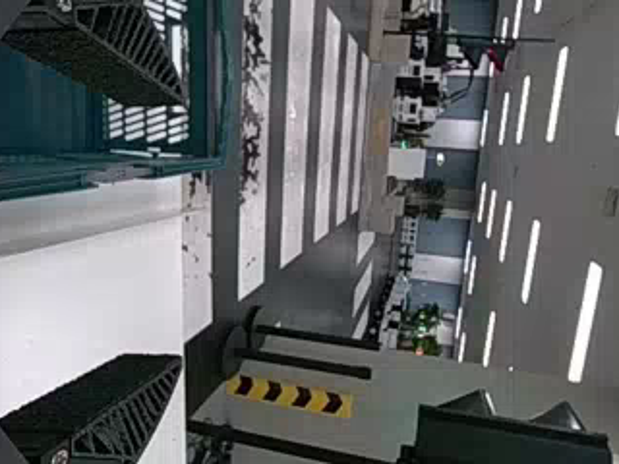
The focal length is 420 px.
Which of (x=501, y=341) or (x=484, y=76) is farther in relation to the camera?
(x=484, y=76)

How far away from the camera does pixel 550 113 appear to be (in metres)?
5.891

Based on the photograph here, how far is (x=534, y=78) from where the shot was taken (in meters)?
7.054

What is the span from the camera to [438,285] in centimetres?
1453.1

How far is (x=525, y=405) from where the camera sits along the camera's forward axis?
2495mm

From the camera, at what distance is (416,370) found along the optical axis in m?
2.863

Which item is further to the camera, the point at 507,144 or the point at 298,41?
the point at 507,144

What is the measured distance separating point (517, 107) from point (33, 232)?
946.3 cm

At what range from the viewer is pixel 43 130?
0.437 m

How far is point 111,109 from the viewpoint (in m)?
0.501

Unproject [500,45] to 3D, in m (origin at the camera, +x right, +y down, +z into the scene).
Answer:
(2.637, -2.587, 5.568)

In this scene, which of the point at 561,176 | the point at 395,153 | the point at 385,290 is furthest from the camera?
the point at 385,290

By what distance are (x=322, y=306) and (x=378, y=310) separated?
5.304 metres

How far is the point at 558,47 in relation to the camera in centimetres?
579.7

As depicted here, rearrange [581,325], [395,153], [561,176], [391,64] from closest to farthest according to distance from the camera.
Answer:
1. [581,325]
2. [561,176]
3. [391,64]
4. [395,153]

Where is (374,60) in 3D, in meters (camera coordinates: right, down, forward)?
(0.960, -2.518, 6.082)

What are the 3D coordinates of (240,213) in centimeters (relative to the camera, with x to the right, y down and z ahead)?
(-41.4, -11.3, 261.8)

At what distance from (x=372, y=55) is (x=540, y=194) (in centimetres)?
322.2

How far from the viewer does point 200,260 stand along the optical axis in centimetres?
222.6

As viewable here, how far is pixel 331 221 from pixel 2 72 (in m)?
4.519

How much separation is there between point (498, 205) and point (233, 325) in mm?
8284

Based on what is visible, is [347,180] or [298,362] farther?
[347,180]

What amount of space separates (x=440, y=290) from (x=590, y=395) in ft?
40.324
